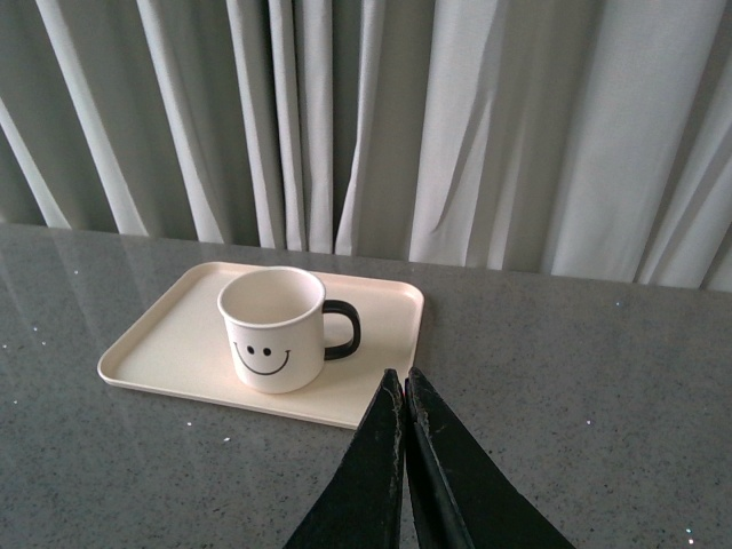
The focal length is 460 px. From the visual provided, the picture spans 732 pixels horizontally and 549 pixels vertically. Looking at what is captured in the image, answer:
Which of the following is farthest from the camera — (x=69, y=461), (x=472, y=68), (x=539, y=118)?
(x=539, y=118)

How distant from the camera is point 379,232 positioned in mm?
645

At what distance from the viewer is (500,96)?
1.568 ft

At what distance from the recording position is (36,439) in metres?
0.384

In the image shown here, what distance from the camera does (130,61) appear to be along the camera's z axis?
0.590 m

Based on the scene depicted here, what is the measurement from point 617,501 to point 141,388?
1.346 ft

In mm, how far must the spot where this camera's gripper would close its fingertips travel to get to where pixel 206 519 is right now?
297

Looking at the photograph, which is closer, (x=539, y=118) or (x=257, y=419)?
(x=257, y=419)

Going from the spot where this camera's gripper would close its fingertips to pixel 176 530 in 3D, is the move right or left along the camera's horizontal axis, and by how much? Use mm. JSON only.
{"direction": "left", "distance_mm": 142}

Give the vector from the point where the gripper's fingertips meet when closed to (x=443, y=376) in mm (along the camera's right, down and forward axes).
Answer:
(68, 73, 348)

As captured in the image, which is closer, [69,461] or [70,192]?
[69,461]

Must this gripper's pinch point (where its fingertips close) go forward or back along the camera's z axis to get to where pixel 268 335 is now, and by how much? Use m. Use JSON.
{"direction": "forward", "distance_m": 0.275}

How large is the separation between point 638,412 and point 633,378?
48mm

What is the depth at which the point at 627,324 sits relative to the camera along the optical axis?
0.520 m

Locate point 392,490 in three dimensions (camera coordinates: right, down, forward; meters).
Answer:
(0.004, 0.030, 0.065)

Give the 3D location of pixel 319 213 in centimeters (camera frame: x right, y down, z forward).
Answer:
(-6.4, -9.1, 62.5)

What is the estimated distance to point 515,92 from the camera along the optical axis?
48.1 cm

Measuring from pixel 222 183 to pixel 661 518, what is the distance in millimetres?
617

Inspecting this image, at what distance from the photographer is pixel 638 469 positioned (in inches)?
14.12

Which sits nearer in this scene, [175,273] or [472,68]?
[472,68]

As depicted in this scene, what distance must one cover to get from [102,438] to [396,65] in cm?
47.1

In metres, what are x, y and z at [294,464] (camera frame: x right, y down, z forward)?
(-0.058, 0.149, 0.365)

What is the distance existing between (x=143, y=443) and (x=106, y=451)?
0.093 feet

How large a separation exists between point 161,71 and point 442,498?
61.5 centimetres

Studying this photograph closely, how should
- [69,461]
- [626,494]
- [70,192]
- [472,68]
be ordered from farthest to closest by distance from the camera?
[70,192] > [472,68] > [69,461] > [626,494]

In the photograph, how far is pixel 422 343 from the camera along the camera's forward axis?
0.491 meters

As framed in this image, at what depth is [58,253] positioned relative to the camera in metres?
0.669
